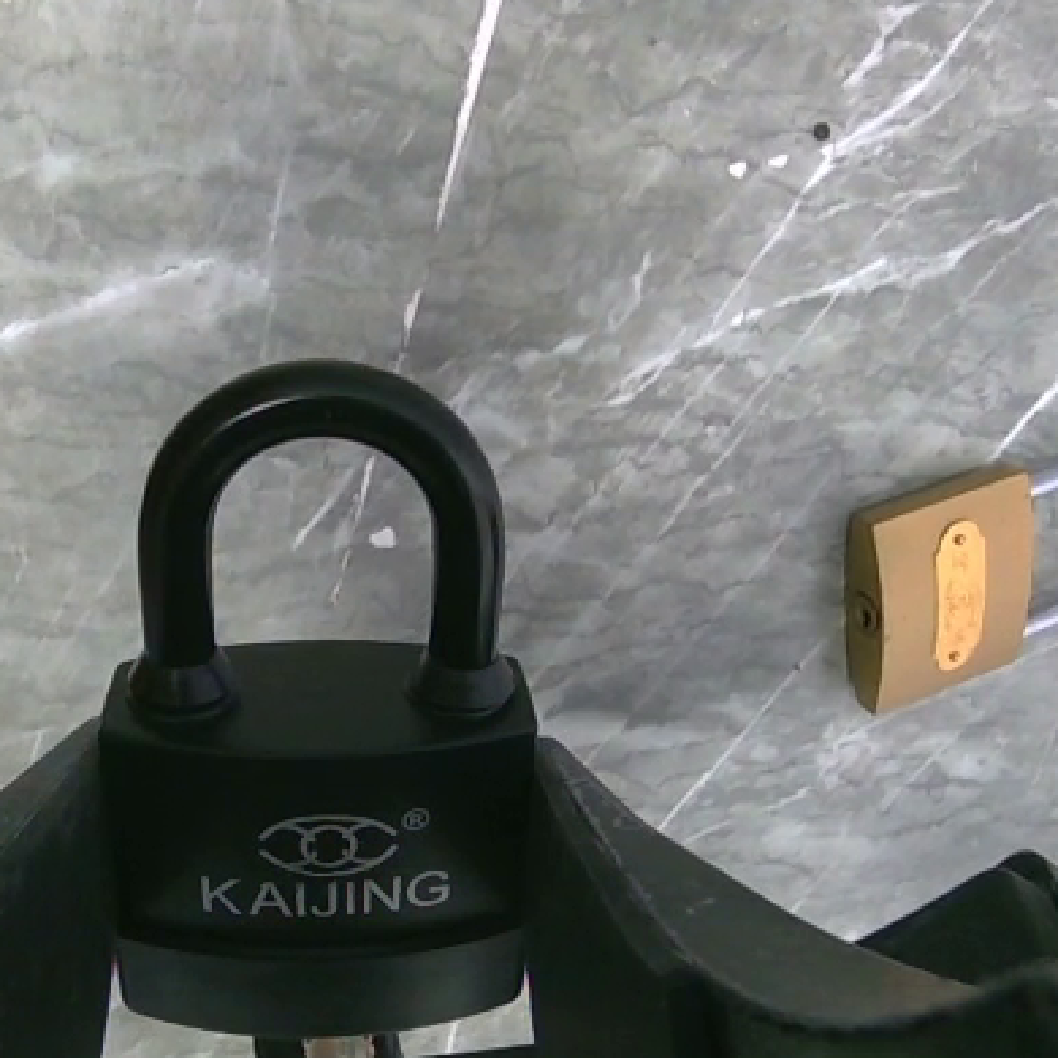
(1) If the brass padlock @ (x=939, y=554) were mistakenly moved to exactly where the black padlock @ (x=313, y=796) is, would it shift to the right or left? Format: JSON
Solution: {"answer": "left"}
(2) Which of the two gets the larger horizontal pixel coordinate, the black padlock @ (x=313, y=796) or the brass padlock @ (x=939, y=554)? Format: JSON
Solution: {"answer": "the brass padlock"}
